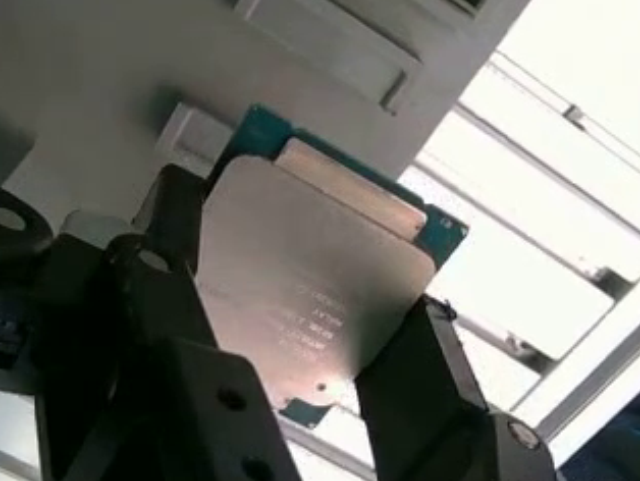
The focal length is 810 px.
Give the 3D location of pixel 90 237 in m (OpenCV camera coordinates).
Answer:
(-0.034, 0.000, 0.117)

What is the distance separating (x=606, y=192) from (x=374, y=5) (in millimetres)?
105

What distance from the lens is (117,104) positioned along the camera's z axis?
25.5 centimetres

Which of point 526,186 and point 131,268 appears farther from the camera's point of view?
point 526,186

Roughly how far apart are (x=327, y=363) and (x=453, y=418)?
0.03 meters

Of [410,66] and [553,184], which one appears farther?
[553,184]

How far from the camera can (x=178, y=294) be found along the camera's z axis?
4.06 inches

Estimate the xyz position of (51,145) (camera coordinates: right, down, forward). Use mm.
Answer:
(-87, -31, 259)

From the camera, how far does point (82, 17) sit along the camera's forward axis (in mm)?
244

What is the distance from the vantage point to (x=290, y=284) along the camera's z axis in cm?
14.2

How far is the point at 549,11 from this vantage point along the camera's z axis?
26.0 cm

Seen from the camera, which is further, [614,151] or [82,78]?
[614,151]

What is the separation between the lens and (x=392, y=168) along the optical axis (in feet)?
0.89

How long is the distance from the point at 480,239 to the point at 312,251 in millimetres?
161

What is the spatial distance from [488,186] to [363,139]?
4.9 cm

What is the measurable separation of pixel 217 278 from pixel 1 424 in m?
0.21

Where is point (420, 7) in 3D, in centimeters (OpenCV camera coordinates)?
(2.9, -6.9, 24.9)

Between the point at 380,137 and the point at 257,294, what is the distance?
133 mm

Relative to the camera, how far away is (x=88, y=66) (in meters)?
0.25

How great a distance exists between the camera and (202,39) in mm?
249

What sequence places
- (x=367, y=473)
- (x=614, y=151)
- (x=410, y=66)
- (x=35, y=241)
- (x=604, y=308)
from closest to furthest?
1. (x=35, y=241)
2. (x=410, y=66)
3. (x=614, y=151)
4. (x=604, y=308)
5. (x=367, y=473)

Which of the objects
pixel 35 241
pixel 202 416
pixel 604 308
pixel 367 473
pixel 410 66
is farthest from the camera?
pixel 367 473

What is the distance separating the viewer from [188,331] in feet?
0.31
